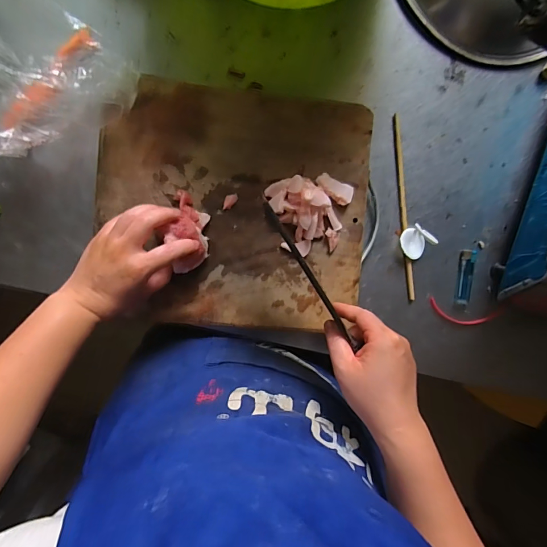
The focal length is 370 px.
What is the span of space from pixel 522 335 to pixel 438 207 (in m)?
0.232

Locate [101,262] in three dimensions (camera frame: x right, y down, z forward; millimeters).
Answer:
(-183, -11, 395)

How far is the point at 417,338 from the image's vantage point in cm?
56.3

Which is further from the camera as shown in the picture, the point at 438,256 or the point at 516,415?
the point at 516,415

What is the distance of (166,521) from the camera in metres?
0.170

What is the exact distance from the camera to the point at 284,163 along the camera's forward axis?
49.3 centimetres

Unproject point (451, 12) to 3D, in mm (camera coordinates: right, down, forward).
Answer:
(279, -410, 582)

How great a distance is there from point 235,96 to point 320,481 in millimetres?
444

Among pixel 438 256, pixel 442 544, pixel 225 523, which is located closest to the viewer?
pixel 225 523

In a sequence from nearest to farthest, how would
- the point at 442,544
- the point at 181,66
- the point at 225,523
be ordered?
the point at 225,523 → the point at 442,544 → the point at 181,66

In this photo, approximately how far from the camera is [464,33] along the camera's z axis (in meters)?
0.588

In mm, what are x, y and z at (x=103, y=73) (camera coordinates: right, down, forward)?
(-184, -217, 403)

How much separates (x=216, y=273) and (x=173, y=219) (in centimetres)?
10.4

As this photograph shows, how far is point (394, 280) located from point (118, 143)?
420 mm

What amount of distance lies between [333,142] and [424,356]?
1.136 ft

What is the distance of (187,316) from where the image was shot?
49.4 centimetres

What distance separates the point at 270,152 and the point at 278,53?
0.144 meters

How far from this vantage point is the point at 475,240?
0.558 m

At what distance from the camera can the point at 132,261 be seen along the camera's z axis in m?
0.391

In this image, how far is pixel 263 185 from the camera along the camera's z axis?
1.625ft

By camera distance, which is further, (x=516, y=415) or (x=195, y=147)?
(x=516, y=415)

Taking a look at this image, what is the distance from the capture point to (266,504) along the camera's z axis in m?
0.176

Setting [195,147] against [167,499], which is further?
[195,147]
